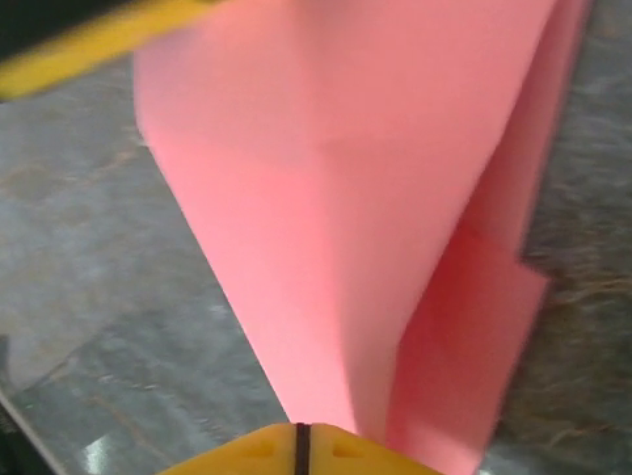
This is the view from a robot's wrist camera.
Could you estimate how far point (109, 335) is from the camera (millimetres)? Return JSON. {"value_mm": 195}
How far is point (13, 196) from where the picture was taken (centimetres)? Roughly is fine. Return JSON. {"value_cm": 22}
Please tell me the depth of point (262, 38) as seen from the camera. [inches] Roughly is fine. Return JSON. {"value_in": 4}
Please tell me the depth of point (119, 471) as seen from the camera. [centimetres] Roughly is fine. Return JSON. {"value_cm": 24}
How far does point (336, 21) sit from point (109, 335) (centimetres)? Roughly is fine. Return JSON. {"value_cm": 16}
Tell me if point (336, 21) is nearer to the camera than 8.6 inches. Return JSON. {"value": true}
